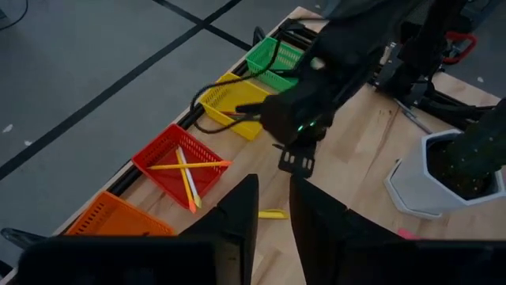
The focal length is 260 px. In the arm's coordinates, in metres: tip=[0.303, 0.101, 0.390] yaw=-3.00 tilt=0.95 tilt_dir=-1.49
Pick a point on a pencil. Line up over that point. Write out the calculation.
Pencil: at (179, 161)
Going straight down, the gripper lands: below the image
Offset right in the image ≈ -0.133 m
Offset up in the image ≈ 0.221 m
Image right, in the arm's axes = (cos(yaw), sin(yaw)) = (cos(-3.00), sin(-3.00)) = (-0.990, -0.141)
Image up, in the arm's axes = (-sin(yaw), cos(yaw)) = (0.141, -0.990)
Move = offset right * image right + offset up * image up = -0.133 * (-0.990, -0.141) + 0.221 * (0.141, -0.990) = (0.163, -0.200) m
Target = tip + move = (0.303, 0.101) + (0.163, -0.200) = (0.466, -0.099) m
Length of the move = sqrt(0.163^2 + (-0.200)^2) = 0.258 m
Lined up to begin with (within 0.02 m)? 0.258 >= 0.02, so no
